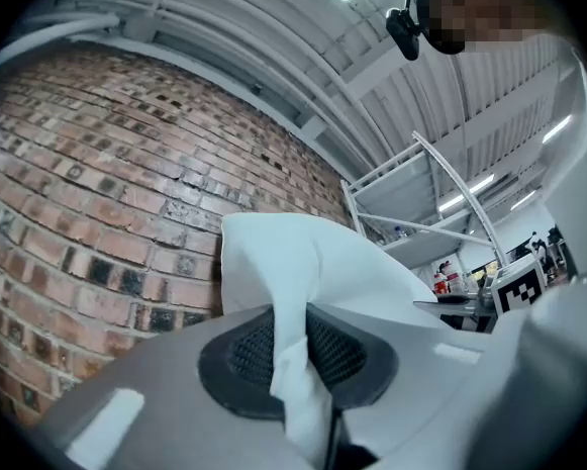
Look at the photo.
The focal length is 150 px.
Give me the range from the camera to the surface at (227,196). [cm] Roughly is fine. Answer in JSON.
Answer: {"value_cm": 43}
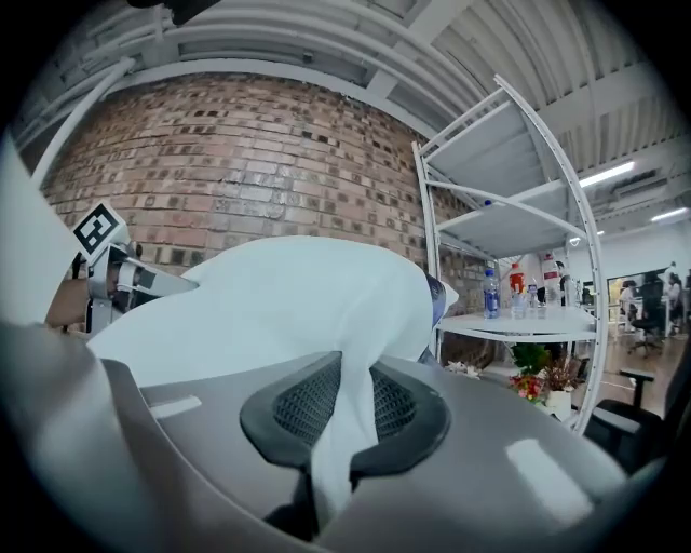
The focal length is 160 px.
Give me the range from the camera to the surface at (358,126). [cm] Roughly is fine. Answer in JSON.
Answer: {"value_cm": 73}
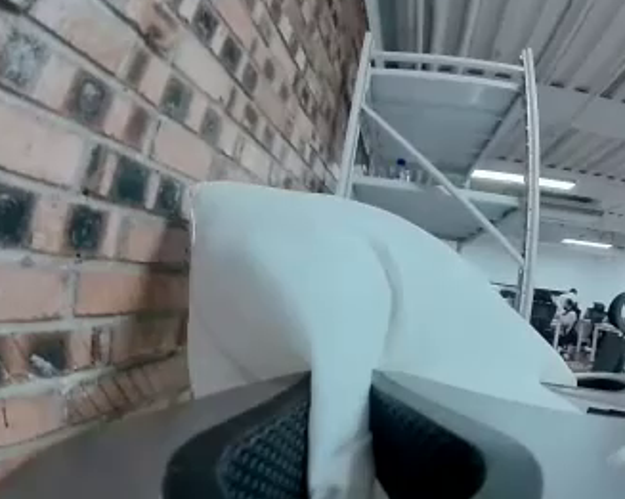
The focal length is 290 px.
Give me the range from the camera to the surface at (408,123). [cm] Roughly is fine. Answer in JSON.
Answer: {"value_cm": 120}
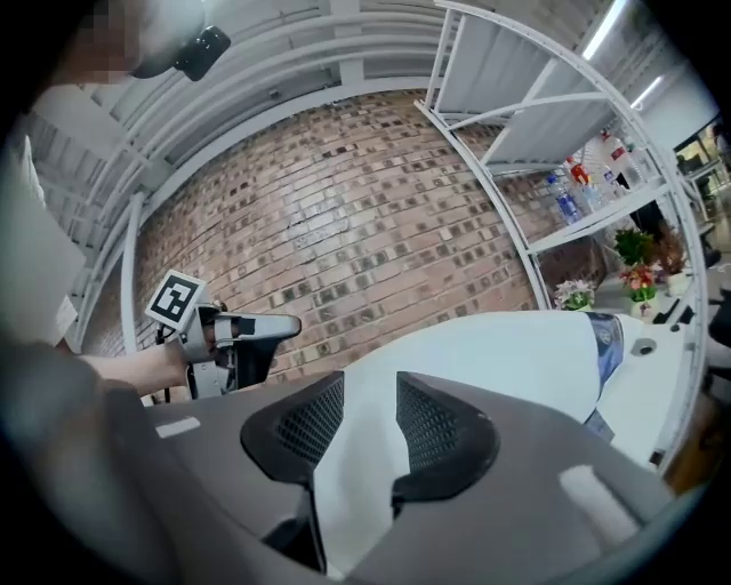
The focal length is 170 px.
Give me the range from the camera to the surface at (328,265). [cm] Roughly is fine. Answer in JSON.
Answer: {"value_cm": 64}
